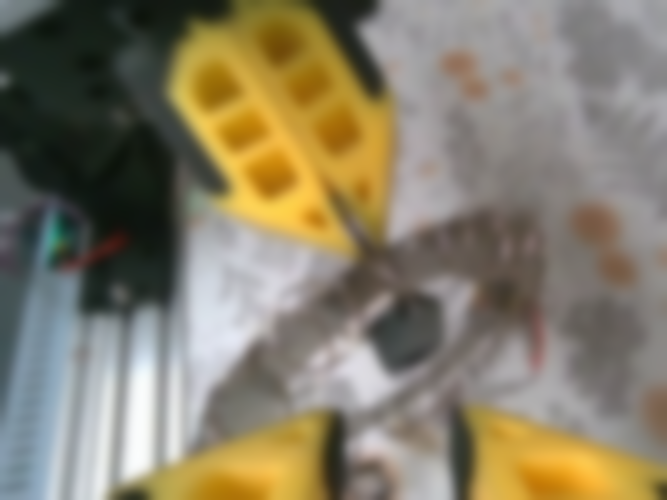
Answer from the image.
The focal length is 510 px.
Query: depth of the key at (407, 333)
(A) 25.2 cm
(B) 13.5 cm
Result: (B)
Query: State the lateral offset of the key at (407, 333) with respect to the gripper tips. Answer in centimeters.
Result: right by 0.3 cm
